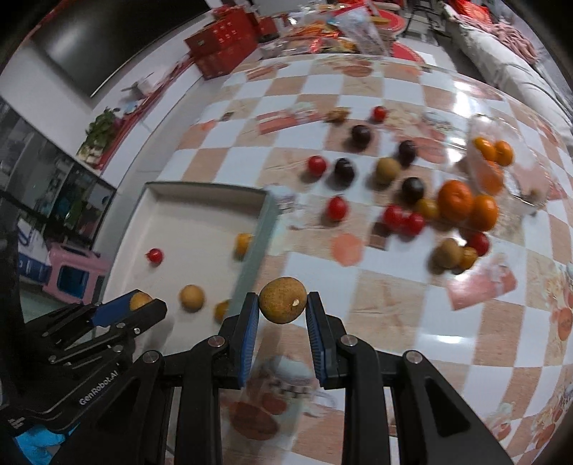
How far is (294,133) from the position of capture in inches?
10.25

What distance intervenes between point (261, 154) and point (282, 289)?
0.205 metres

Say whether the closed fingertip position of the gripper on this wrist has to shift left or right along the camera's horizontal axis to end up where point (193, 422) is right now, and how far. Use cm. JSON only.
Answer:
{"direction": "left", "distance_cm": 2.3}

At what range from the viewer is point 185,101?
5.199ft

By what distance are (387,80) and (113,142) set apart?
1.831 meters

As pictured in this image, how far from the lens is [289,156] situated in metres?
0.248

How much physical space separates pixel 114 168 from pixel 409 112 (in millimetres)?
1800

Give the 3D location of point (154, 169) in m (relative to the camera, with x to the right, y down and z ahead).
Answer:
(-0.890, -0.531, 1.304)

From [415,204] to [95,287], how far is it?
162.1 centimetres

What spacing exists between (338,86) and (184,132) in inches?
57.69

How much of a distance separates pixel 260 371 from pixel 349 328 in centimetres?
8.8

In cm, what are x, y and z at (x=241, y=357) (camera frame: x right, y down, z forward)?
(-1.4, 3.8, 6.7)

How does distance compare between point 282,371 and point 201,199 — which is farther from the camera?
point 201,199

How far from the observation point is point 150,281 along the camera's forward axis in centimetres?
24.1

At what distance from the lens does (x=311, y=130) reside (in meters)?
0.255

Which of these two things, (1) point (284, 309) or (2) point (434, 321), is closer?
(1) point (284, 309)

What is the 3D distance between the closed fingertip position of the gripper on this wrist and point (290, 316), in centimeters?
2.0

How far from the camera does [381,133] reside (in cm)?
22.3

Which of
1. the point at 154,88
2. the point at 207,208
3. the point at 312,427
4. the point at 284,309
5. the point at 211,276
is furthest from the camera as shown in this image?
the point at 154,88

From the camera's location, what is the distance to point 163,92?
132.2 centimetres

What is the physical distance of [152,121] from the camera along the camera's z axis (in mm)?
1388

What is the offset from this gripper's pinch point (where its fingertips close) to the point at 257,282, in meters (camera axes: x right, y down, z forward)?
(-0.023, -0.001, 0.075)

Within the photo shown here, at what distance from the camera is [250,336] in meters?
0.084

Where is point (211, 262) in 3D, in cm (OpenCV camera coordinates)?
(-7.4, 1.9, 22.4)

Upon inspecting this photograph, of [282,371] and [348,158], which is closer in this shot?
[282,371]

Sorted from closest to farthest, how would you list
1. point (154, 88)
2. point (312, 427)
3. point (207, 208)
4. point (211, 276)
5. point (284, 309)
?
point (284, 309) < point (312, 427) < point (211, 276) < point (207, 208) < point (154, 88)

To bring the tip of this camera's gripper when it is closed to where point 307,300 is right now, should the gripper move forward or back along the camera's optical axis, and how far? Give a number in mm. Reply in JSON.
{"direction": "back", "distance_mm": 19}
